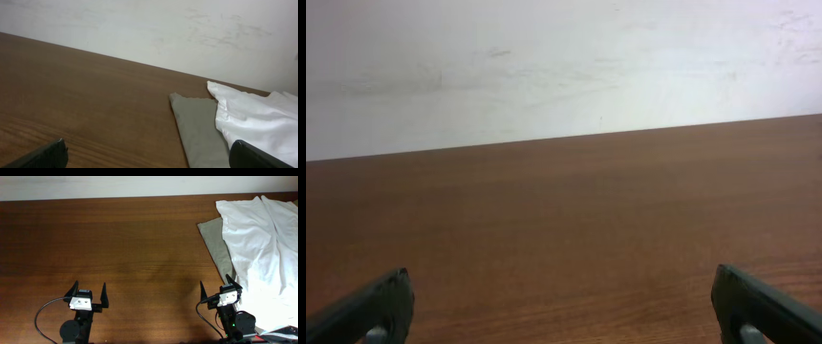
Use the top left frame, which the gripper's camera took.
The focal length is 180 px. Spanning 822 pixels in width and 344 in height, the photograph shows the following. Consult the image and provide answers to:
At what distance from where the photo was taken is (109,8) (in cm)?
58.5

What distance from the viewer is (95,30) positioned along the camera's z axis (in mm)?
623

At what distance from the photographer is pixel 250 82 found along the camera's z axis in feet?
2.006

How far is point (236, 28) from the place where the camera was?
546 mm

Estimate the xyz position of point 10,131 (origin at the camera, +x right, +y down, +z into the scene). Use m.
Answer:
(-0.239, 0.082, 0.300)

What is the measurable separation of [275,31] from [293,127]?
1.032 feet

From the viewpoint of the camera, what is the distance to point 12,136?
292 millimetres

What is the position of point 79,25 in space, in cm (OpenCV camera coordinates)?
(-24.7, -21.0, 62.4)

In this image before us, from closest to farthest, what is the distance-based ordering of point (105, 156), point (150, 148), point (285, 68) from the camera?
point (105, 156) → point (150, 148) → point (285, 68)

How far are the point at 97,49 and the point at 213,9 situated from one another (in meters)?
0.420

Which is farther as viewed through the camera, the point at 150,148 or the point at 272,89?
the point at 272,89

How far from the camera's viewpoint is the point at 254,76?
60.0 centimetres

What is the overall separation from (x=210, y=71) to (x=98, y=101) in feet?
1.327

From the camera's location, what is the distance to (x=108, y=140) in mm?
316

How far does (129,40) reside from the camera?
62.0 cm

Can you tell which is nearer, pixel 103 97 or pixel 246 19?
pixel 103 97

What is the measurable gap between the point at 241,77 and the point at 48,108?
591 mm

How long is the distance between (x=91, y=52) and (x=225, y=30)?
47.5 cm

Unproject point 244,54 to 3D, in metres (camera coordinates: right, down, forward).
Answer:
(0.314, -0.096, 0.577)

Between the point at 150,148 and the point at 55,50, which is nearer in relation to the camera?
the point at 150,148

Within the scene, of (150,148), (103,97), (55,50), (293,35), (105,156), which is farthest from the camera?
(55,50)

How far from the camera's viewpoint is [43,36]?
0.667 metres

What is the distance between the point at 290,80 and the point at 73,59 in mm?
731
